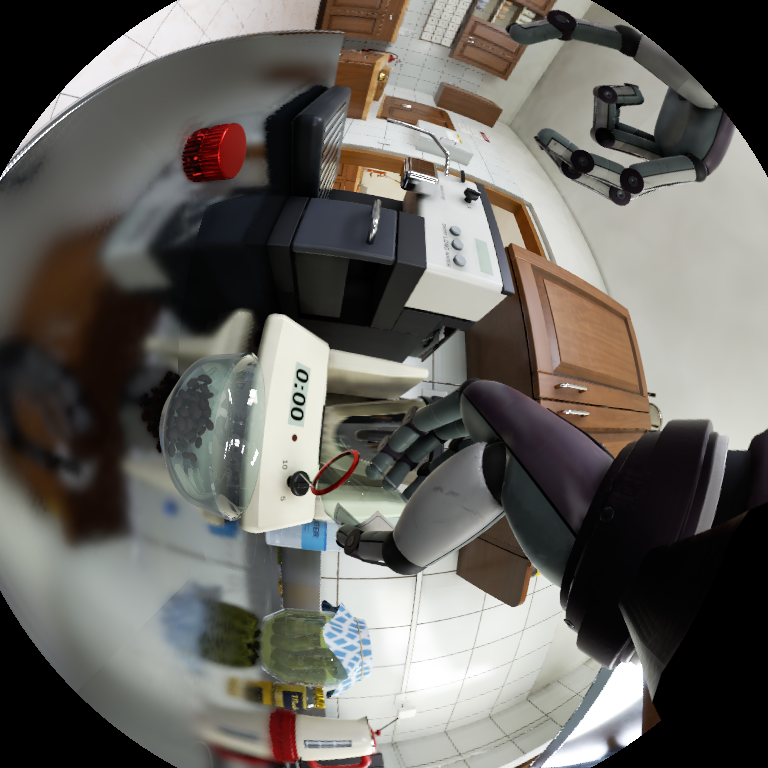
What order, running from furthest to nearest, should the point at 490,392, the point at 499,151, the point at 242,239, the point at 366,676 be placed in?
the point at 499,151 → the point at 366,676 → the point at 242,239 → the point at 490,392

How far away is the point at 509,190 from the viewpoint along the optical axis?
4.234 feet

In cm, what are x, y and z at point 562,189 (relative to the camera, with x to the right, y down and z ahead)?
(164.0, -178.7, 154.3)

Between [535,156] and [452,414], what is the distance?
3438mm

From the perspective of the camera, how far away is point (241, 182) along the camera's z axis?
150 millimetres

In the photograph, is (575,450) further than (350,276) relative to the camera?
No

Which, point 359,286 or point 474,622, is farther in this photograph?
point 474,622

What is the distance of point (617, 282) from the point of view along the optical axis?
118.6cm

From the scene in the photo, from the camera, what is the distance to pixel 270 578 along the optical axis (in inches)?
16.22

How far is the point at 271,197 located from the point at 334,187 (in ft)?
12.88

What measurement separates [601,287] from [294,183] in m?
1.93

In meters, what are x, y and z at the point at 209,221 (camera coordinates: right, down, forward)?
(-0.120, -0.112, 0.129)

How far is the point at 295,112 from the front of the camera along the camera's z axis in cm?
17.9

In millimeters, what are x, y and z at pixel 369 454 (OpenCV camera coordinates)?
(-23, 109, 398)

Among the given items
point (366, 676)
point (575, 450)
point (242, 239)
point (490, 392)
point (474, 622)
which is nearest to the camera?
point (575, 450)

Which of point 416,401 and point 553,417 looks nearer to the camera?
point 553,417

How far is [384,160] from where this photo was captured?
3.789 ft

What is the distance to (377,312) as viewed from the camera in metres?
0.41

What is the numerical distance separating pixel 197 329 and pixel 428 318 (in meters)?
0.35

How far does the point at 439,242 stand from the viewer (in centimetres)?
31.9

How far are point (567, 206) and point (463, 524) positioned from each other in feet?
8.83

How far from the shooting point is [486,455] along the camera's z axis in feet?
0.26

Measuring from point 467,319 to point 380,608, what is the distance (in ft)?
2.65
